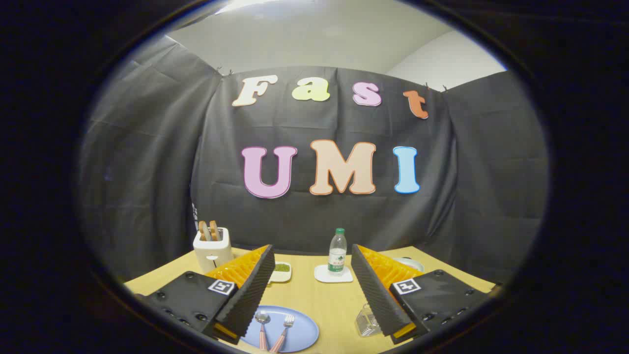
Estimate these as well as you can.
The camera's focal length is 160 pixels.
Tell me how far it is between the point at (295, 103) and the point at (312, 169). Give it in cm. Approximately 42.9 cm
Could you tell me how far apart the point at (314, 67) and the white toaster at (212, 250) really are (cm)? Approximately 120.3 cm
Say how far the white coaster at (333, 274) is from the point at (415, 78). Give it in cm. Approximately 158.2 cm
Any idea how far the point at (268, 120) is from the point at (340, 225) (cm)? Approximately 72.4 cm
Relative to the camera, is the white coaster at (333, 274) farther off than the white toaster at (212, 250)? Yes
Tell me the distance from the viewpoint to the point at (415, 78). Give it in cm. Approximately 83.6 cm
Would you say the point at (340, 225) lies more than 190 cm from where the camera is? No
